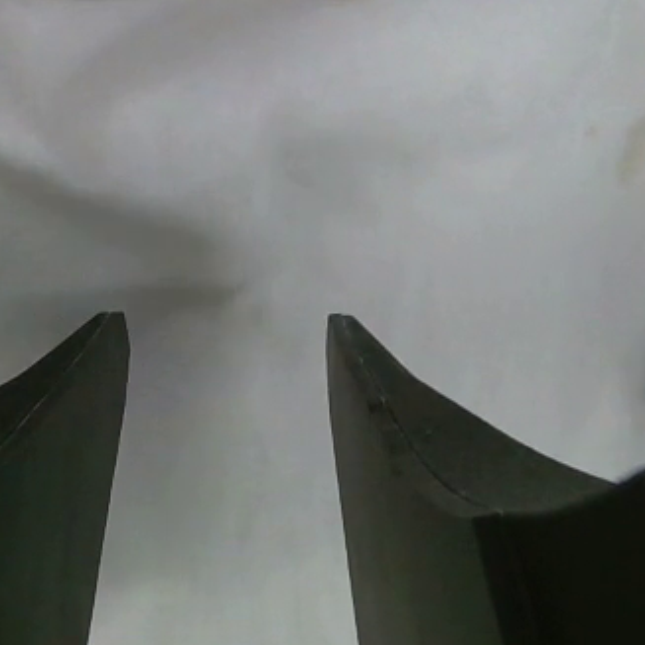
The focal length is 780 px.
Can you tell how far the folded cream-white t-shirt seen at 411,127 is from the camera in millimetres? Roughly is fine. 160
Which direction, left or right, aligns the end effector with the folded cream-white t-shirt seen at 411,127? right
